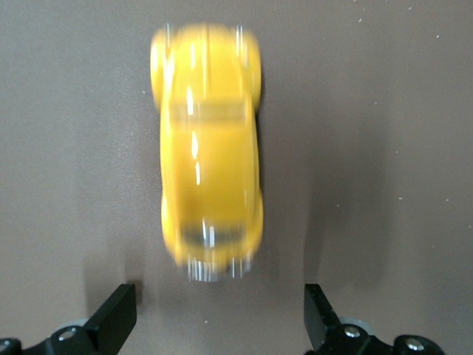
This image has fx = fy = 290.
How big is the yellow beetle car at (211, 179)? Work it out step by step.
Physical size ≈ 12.6 cm
Endpoints: (203, 24), (217, 279)
Size in pixels = √((217 - 203)² + (279 - 24)²) = 255 px
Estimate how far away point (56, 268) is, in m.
0.139
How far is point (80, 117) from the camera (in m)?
0.134
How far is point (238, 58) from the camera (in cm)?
11.4
